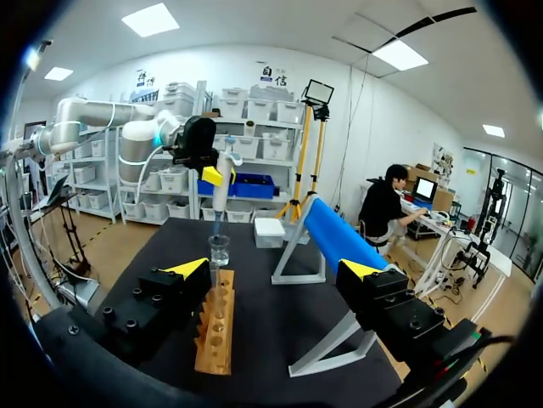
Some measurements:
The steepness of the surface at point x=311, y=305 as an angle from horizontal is 0°.
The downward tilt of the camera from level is 20°.
